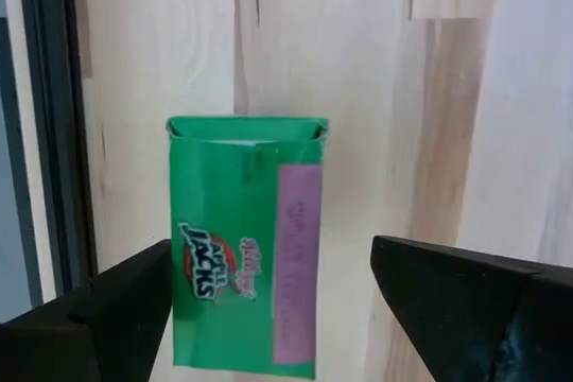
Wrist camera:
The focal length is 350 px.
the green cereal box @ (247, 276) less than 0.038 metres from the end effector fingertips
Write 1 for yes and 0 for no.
1
